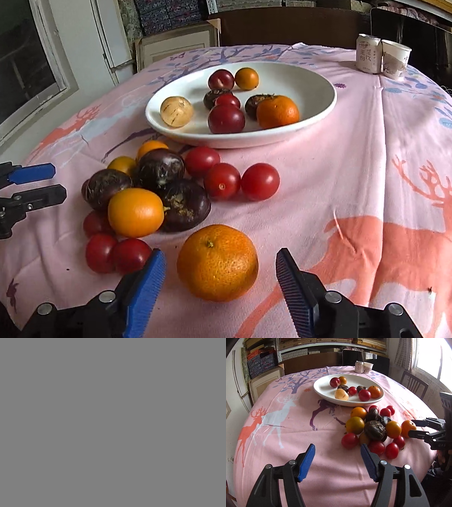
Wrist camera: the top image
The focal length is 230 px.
In reality, the large mandarin @ (217, 262) is 4.4 cm wide.
The camera is separated from the pale yellow fruit @ (176, 110) by 24.3 cm.
The distance of the pale yellow fruit @ (176, 110) from the large mandarin @ (217, 262) is about 19.2 cm.
